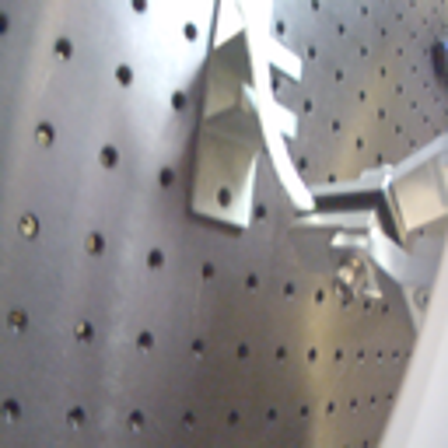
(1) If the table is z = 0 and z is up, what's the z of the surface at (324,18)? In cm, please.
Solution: 0.0
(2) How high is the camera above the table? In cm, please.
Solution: 13.2
